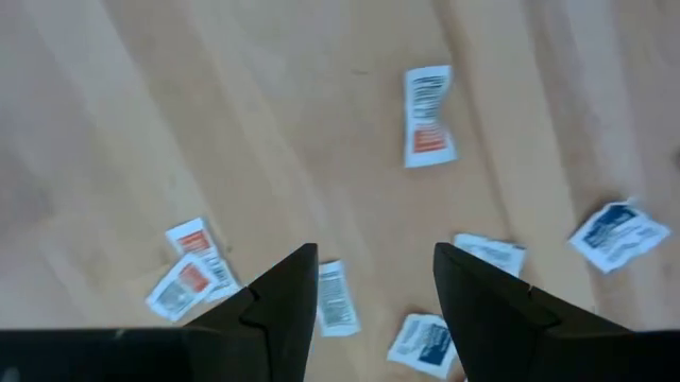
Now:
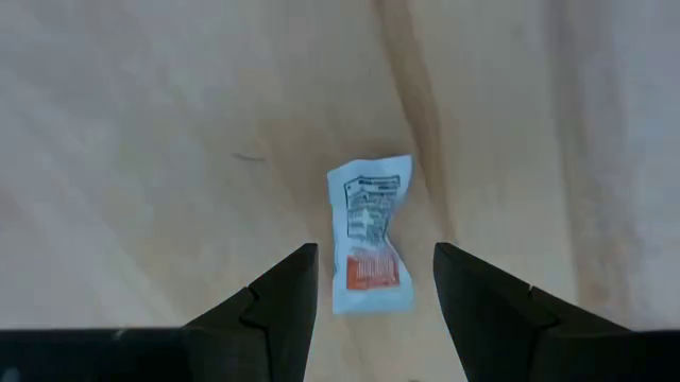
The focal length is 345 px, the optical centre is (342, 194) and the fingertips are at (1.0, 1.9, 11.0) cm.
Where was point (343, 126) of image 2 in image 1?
[411, 49]
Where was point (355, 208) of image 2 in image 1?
[417, 98]
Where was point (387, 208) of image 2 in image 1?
[437, 95]
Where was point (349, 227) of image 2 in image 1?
[413, 111]
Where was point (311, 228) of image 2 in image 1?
[392, 117]
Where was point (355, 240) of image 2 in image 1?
[418, 119]
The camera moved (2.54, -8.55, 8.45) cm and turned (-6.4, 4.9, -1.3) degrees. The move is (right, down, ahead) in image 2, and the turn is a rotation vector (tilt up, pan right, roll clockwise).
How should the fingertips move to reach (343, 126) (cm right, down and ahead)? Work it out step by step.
In image 1: (411, 49)
Lens distortion: small
Corrected for the turn = (411, 49) rotated by (6.4, -4.9, 1.3) degrees = (388, 5)
Shift in y = 5 - 126 = -121 px
Pixels from centre = 5 - 194 = -189 px
Depth = (focal length * move down - pixels from centre * move ahead) / shift = (345 * (-8.55) - (-189) * 8.45) / (-121) = (-2949.75 - (-1597.05)) / (-121) = -1352.7 / (-121) = 11.2 cm
Right of the camera = (x - centre x) * depth / focal length = (343 - 342) * 11.2 / 345 = 0.0 cm
Down from the camera = (y - centre y) * depth / focal length = (126 - 194) * 11.2 / 345 = -2.2 cm
Offset = (right, down, depth) - fingertips = (0.0, -2.2, 11.2) - (1.0, 1.9, 11.0) = (-1.0, -4.1, 0.2) cm
Between the fingers? no
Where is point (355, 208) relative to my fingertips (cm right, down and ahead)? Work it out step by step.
In image 1: (417, 98)
Lens distortion: small
Corrected for the turn = (417, 98) rotated by (6.4, -4.9, 1.3) degrees = (391, 58)
Shift in y = 58 - 208 = -150 px
Pixels from centre = 58 - 194 = -136 px
Depth = (focal length * move down - pixels from centre * move ahead) / shift = (345 * (-8.55) - (-136) * 8.45) / (-150) = (-2949.75 - (-1149.2)) / (-150) = -1800.55 / (-150) = 12.0 cm
Right of the camera = (x - centre x) * depth / focal length = (355 - 342) * 12.0 / 345 = 0.5 cm
Down from the camera = (y - centre y) * depth / focal length = (208 - 194) * 12.0 / 345 = 0.5 cm
Offset = (right, down, depth) - fingertips = (0.5, 0.5, 12.0) - (1.0, 1.9, 11.0) = (-0.5, -1.4, 1.0) cm
Between the fingers? maybe
